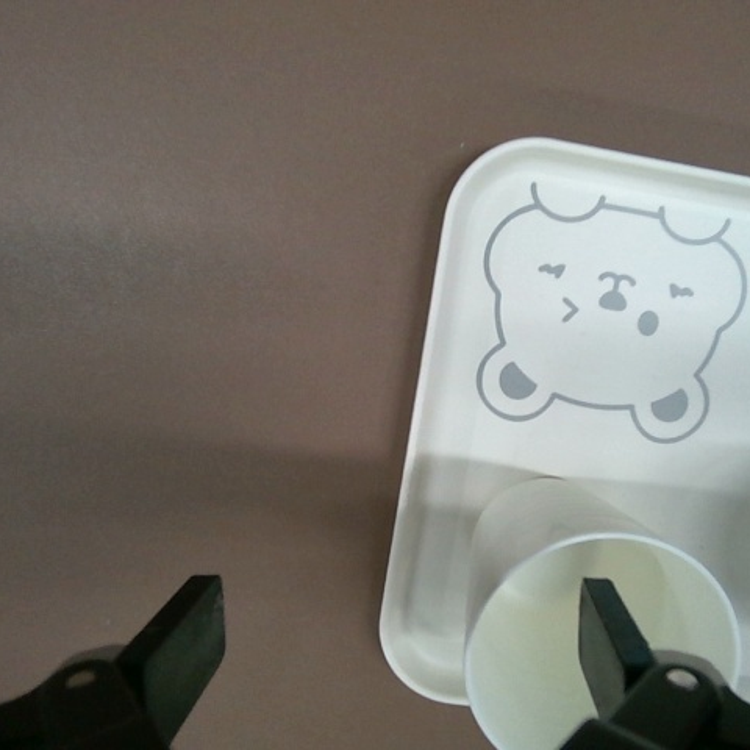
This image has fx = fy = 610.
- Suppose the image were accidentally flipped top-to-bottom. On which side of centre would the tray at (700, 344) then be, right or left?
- right
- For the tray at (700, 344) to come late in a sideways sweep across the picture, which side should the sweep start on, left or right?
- left
